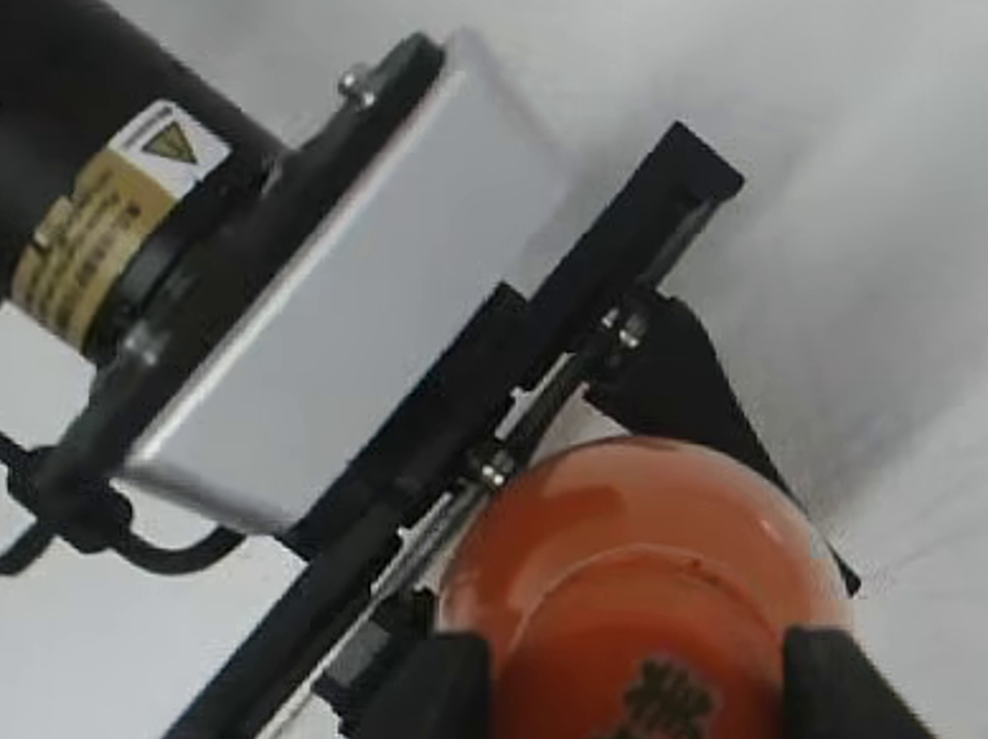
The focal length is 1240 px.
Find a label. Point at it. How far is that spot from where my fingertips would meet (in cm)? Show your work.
Where the fingertips would meet: pixel (641, 732), depth: about 12.1 cm
Label: pixel (153, 163), depth: about 21.0 cm
Forward = object depth - fingertip depth = 21.0 - 12.1 = 8.9 cm
Right of the fingertips: about -8.3 cm
Down from the fingertips: about -7.7 cm
Straight-line distance = sqrt(forward^2 + right^2 + down^2) = sqrt(8.9^2 + (-8.3)^2 + (-7.7)^2) = 14.4 cm
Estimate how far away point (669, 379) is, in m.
0.237
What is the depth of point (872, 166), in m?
0.356
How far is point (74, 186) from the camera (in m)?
0.208
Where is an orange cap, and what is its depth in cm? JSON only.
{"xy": [633, 582], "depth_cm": 11.8}
